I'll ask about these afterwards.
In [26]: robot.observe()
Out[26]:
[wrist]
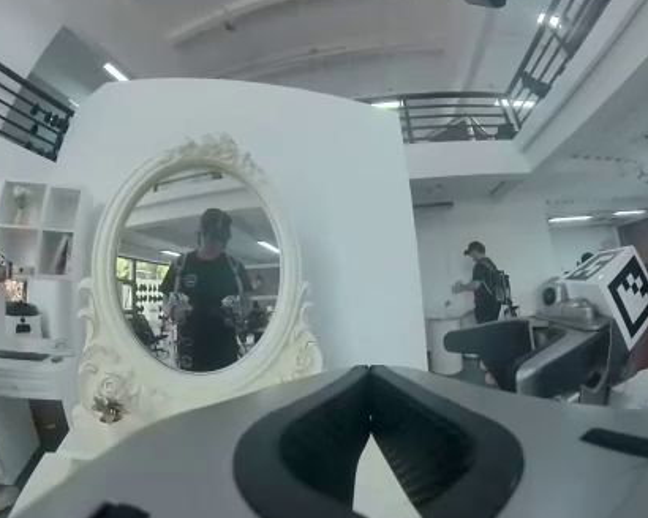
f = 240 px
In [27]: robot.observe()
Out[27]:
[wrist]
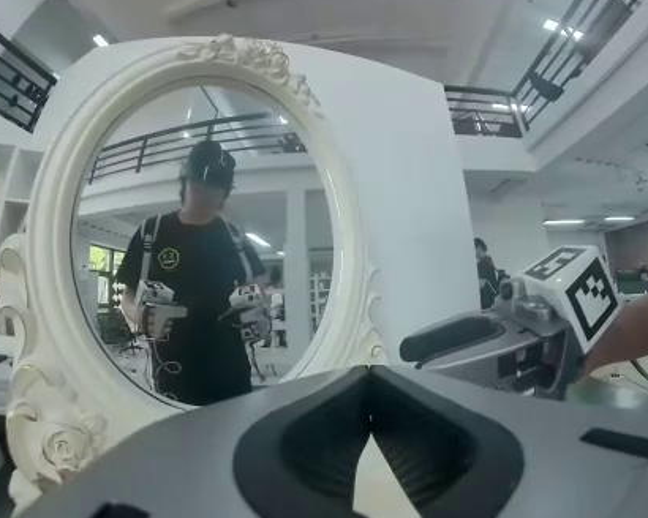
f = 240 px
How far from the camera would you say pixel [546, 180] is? 2.54 meters
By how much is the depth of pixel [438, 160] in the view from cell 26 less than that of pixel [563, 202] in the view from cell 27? 0.82 meters
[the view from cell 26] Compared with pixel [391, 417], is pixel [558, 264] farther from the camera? yes
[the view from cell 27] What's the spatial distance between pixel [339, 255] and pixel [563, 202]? 5.58 meters
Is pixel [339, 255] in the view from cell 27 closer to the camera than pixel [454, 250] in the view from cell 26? yes
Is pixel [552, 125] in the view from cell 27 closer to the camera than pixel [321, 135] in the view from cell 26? no
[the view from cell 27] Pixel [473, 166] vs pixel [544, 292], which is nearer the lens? pixel [544, 292]
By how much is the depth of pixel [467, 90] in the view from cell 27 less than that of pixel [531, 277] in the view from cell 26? 0.61 meters
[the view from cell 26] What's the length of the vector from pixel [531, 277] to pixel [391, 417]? 4.63 meters
